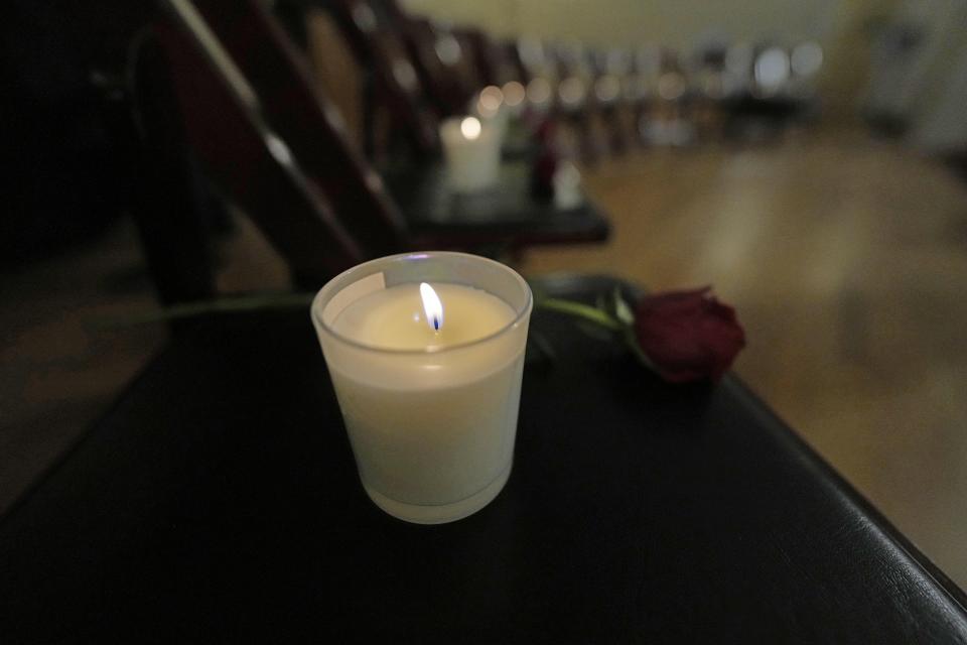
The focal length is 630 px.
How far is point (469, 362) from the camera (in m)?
0.200
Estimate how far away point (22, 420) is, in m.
0.281
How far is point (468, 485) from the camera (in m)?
0.228
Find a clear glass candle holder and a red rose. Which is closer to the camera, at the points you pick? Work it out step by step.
Clear glass candle holder: pixel (428, 387), depth ≈ 19.9 cm
Red rose: pixel (688, 335), depth ≈ 28.1 cm
Comparison: 19.9 < 28.1
Closer to the camera: clear glass candle holder
